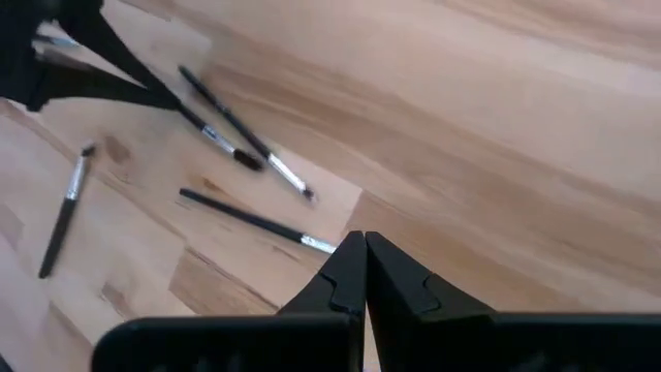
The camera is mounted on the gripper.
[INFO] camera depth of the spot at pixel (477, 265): 6.3 in
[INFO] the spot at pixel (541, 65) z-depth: 6.0 in
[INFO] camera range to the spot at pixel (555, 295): 5.8 in
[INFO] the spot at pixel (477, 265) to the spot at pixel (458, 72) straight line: 3.7 in
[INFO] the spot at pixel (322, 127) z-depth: 7.7 in
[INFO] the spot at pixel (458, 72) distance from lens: 6.6 in
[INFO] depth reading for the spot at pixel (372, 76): 7.3 in
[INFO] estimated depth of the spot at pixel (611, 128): 5.6 in
